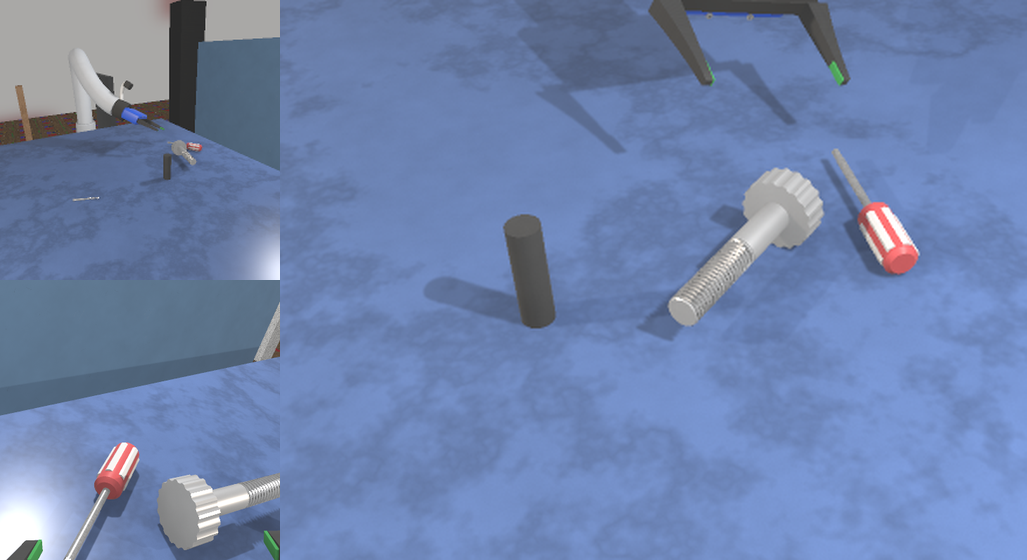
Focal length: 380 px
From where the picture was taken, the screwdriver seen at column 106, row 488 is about 271 millimetres away.
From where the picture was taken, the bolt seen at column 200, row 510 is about 236 millimetres away.
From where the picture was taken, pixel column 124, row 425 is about 367 millimetres away.
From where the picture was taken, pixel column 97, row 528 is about 258 millimetres away.
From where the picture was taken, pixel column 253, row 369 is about 581 millimetres away.
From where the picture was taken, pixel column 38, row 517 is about 254 millimetres away.
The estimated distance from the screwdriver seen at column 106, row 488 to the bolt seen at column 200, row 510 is 72 millimetres.
